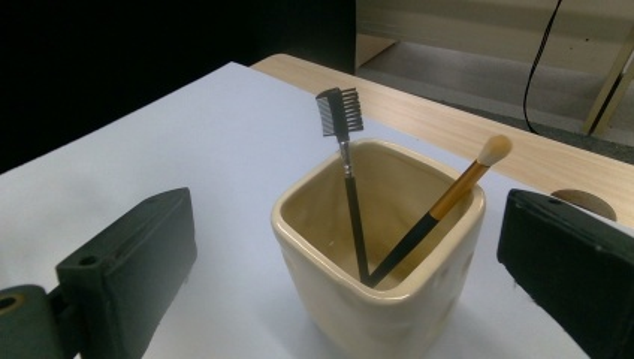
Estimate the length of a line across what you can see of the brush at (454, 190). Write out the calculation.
Real size: about 10.1 cm
Edges: (369, 277), (507, 138)
Apparent size = sqrt((507 - 369)^2 + (277 - 138)^2) = 196 px
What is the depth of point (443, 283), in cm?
14.2
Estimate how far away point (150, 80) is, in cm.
90.7
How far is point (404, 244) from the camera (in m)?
0.17
